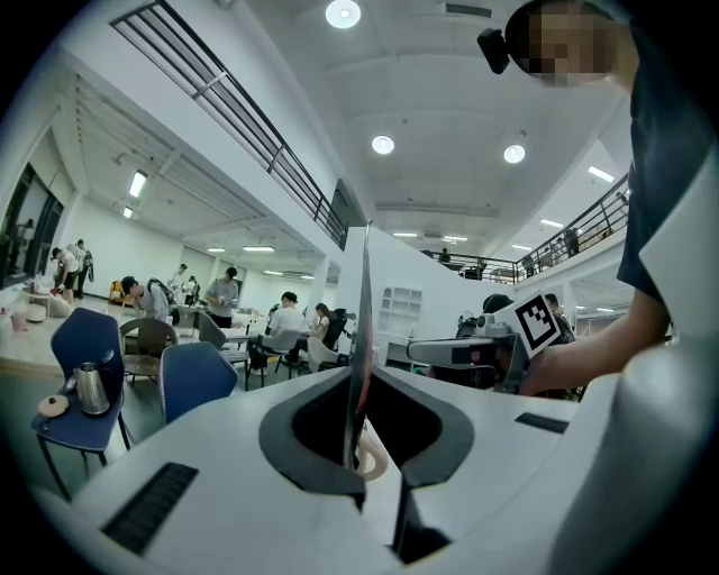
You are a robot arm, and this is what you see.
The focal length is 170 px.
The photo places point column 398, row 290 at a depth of 4.60 m.
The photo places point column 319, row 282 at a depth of 4.35 m.
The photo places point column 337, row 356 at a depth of 2.03 m.
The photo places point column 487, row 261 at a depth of 6.30 m.
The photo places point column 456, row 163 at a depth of 4.51 m.
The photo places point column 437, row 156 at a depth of 4.46 m.
